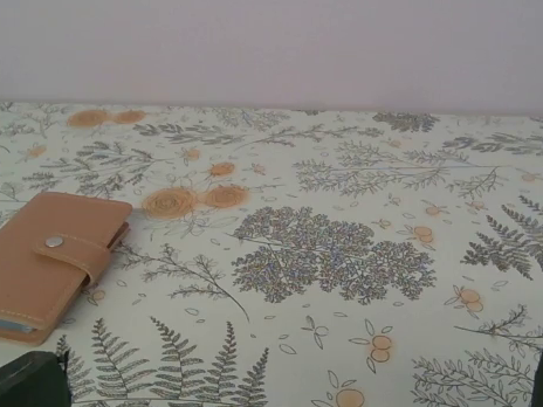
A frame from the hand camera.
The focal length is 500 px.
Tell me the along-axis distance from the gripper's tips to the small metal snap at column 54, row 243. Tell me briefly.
6.9 in in the pointing direction.

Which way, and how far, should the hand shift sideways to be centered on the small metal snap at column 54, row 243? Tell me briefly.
Roughly 5.7 in to the left.

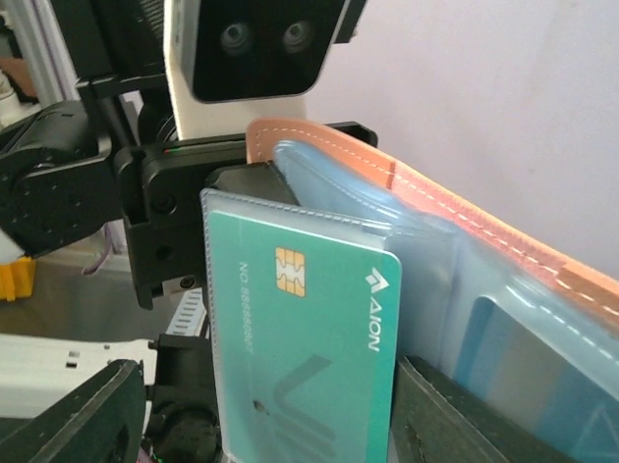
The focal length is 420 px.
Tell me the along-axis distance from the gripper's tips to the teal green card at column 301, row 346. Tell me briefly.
0.2 in in the pointing direction.

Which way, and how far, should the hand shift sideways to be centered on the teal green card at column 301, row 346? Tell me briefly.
Roughly 0.3 in to the right.

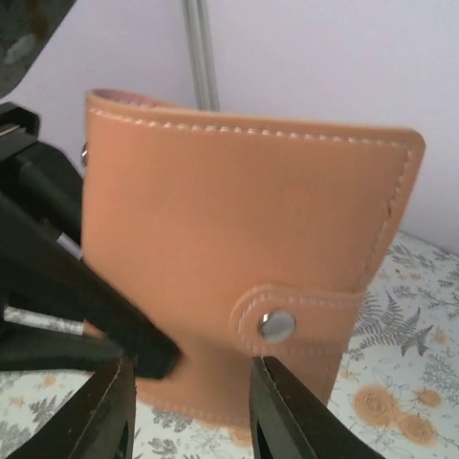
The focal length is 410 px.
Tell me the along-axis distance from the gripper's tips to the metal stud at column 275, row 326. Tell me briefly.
0.6 in in the pointing direction.

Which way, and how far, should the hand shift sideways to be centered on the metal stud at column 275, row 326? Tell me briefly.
Roughly 0.8 in to the right.

